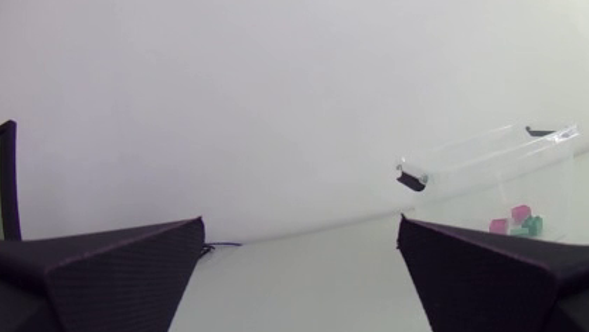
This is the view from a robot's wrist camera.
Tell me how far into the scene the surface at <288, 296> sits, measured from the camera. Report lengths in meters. 0.515 m
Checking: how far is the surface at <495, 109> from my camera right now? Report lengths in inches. 28.3 in
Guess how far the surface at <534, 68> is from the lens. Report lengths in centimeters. 67.8 cm
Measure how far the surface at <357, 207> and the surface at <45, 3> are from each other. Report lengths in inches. 52.5 in
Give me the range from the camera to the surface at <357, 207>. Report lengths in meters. 0.810 m
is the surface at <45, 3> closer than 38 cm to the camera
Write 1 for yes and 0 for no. 0
